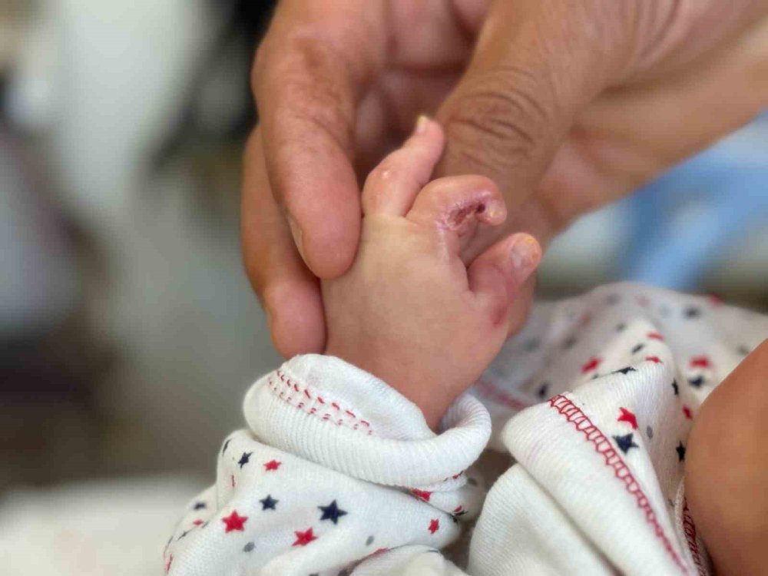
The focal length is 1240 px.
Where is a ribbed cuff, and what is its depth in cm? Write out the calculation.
Location: (363, 423)
Endpoints: (246, 395), (478, 455)
Span in the image = √((478 − 246)² + (455 − 395)²) = 240 px
Actual span ≈ 4.8 cm
Distance from the camera = focal length × actual span / span in the image = 1240 × 4.8 / 240 = 24.8 cm
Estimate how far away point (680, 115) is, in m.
0.353
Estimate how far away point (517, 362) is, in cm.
31.8
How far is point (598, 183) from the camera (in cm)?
36.2
